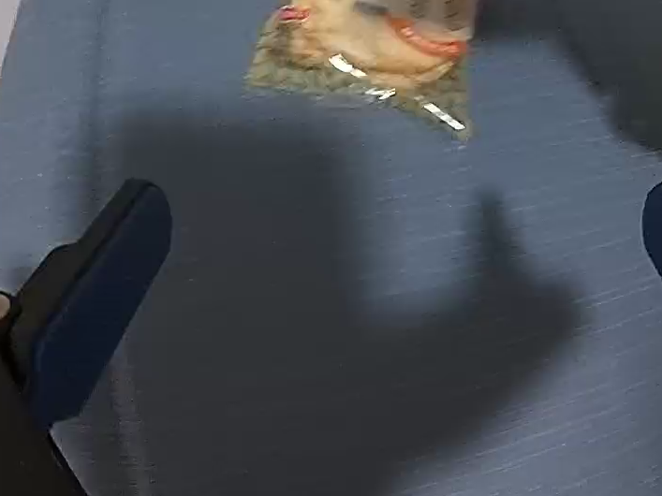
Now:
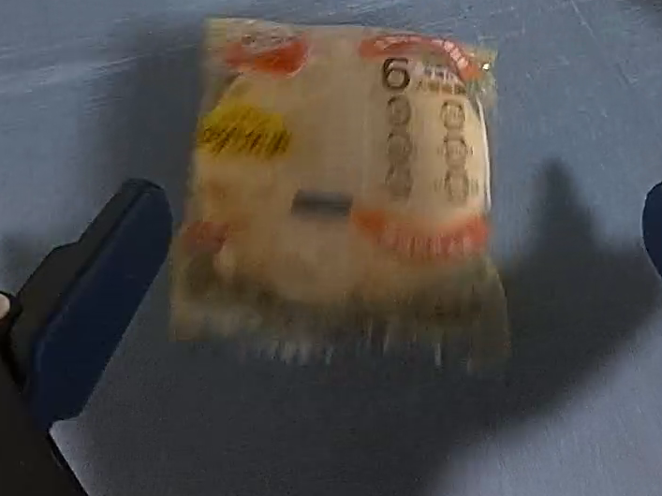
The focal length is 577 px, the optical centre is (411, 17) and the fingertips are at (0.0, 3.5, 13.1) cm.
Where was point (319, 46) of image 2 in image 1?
out of view
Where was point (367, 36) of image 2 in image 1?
out of view
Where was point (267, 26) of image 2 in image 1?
out of view
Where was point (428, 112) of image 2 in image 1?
out of view
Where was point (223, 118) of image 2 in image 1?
out of view
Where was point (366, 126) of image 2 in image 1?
out of view
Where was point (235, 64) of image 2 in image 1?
out of view
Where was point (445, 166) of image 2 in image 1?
[447, 12]
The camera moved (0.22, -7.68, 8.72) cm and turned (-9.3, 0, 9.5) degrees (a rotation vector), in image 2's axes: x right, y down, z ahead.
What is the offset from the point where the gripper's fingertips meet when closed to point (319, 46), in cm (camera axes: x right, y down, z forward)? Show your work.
Same point in image 1: out of view, so can't triangulate
Depth by eye ≈ 15.4 cm
Right of the camera = (x − centre x) × depth ÷ focal length = (319 − 411) × 15.4 ÷ 577 = -2.5 cm
Down from the camera = (y − centre y) × depth ÷ focal length = (46 − 17) × 15.4 ÷ 577 = 0.8 cm
From the fingertips = (right, down, depth) − fingertips = (-2.5, 0.8, 15.4) − (0.0, 3.5, 13.1) = (-2.5, -2.7, 2.3) cm
Would the fingertips close on that exact spot? no
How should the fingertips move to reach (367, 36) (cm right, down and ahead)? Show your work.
Same point in image 1: out of view, so can't triangulate
Depth by eye ≈ 15.9 cm
Right of the camera = (x − centre x) × depth ÷ focal length = (367 − 411) × 15.9 ÷ 577 = -1.2 cm
Down from the camera = (y − centre y) × depth ÷ focal length = (36 − 17) × 15.9 ÷ 577 = 0.5 cm
From the fingertips = (right, down, depth) − fingertips = (-1.2, 0.5, 15.9) − (0.0, 3.5, 13.1) = (-1.2, -3.0, 2.8) cm
Would the fingertips close on that exact spot? no
